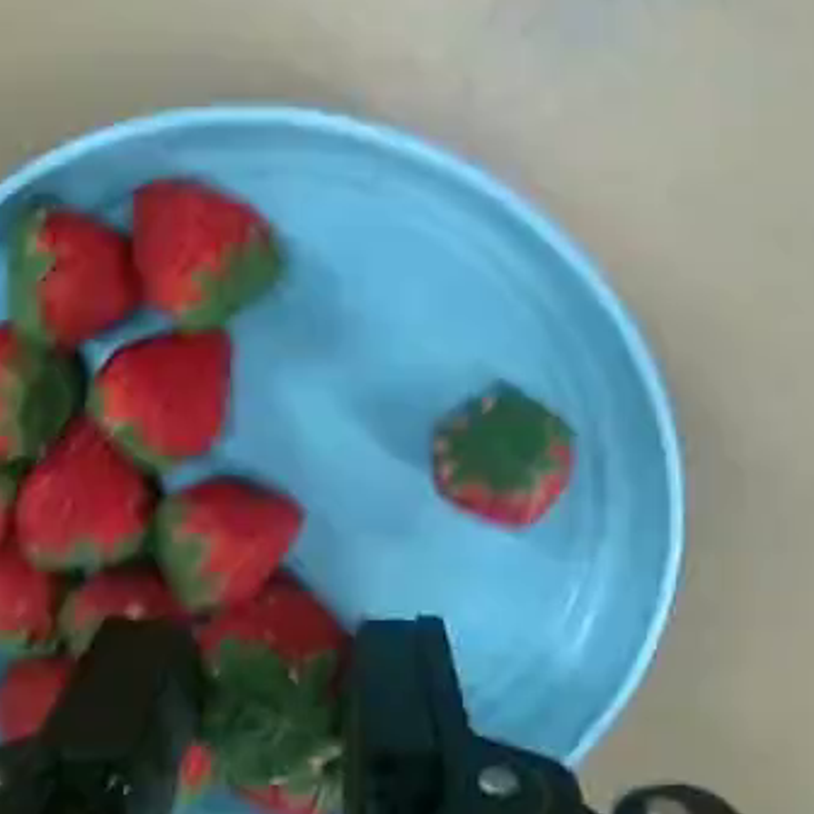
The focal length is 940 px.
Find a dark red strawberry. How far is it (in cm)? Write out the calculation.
Location: (158, 393)
Edge pixels: (88, 400), (226, 400)
Size in the image = 226 - 88 = 138 px
Actual size ≈ 3.1 cm
Distance from the camera = focal length · actual size / size in the image = 940 · 3.1 / 138 = 21.1 cm
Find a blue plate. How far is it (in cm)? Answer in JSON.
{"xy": [572, 577], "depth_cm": 24.0}
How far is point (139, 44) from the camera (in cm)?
21.8
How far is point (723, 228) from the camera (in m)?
0.22
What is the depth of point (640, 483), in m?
0.22
